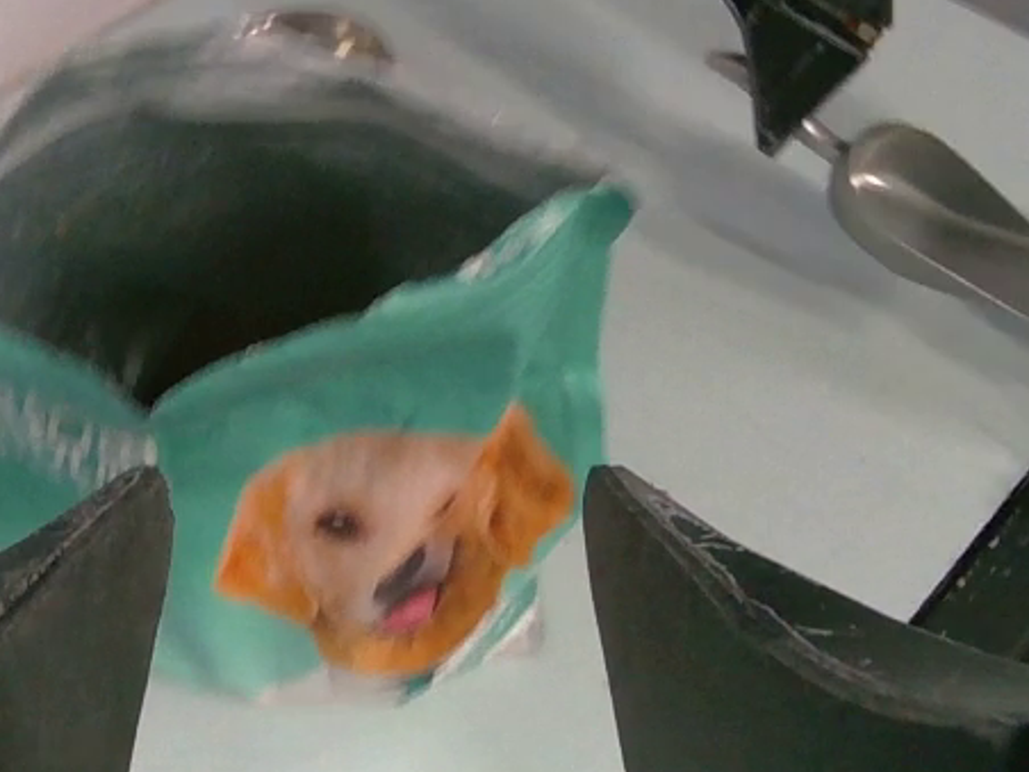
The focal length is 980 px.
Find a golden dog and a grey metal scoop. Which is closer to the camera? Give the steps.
Golden dog: at (390, 522), depth ~ 28.1 cm
Grey metal scoop: at (925, 215), depth ~ 55.6 cm
Comparison: 28.1 < 55.6
Closer to the camera: golden dog
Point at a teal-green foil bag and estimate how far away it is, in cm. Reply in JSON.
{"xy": [215, 267], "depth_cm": 33.8}
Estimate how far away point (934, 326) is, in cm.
62.1
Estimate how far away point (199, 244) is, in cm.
32.4
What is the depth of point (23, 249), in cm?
27.5
